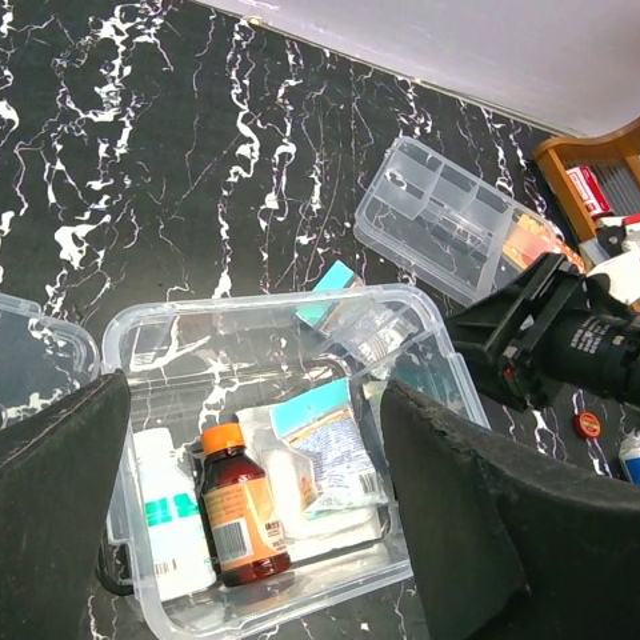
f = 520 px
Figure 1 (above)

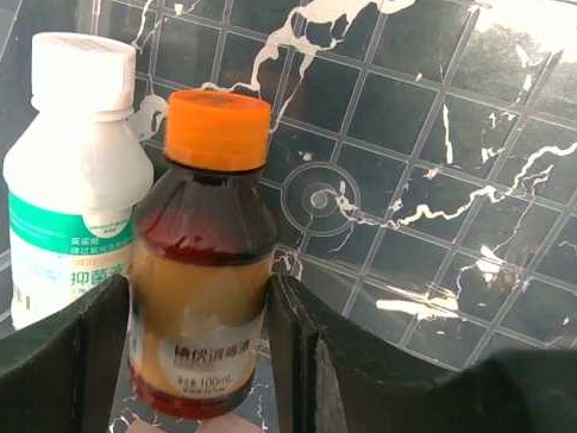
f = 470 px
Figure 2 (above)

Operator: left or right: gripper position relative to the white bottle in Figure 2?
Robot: right
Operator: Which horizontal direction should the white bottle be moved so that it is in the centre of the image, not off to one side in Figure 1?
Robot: right
